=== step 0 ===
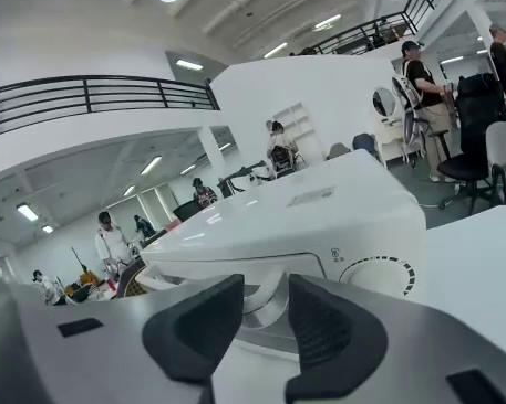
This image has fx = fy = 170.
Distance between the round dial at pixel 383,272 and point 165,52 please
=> 16.2 feet
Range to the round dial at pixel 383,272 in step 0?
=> 0.3 feet
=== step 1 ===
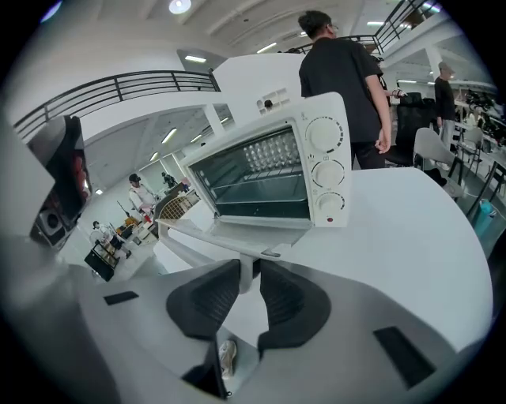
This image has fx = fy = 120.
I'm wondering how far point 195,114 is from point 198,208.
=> 12.9 feet
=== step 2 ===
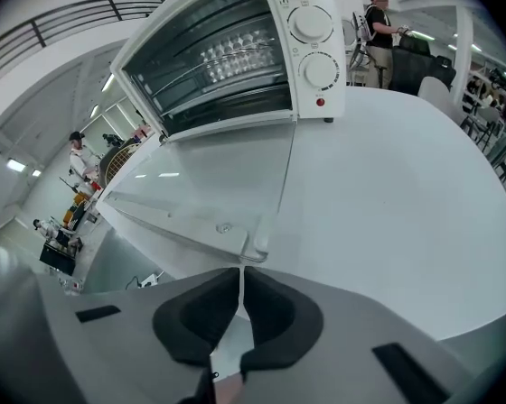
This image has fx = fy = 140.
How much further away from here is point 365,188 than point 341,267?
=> 0.1 feet
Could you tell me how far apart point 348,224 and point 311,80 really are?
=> 0.6 feet
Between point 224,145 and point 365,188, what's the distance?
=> 0.8 feet
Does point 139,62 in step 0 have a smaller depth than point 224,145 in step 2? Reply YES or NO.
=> NO
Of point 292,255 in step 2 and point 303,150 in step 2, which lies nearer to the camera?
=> point 292,255 in step 2
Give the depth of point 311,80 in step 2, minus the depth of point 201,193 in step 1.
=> -0.8 feet
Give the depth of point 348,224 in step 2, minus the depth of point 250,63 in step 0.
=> -9.4 feet
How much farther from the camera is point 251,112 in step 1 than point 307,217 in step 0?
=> 9.1 feet
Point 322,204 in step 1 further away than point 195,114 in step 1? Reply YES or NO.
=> NO
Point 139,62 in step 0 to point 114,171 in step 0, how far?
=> 7.6 feet
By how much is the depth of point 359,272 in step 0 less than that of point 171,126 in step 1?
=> 9.2 feet
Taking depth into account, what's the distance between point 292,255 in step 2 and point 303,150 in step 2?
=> 0.5 feet
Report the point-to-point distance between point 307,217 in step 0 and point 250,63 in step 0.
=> 13.6 feet
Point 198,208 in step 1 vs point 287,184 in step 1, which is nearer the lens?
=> point 287,184 in step 1
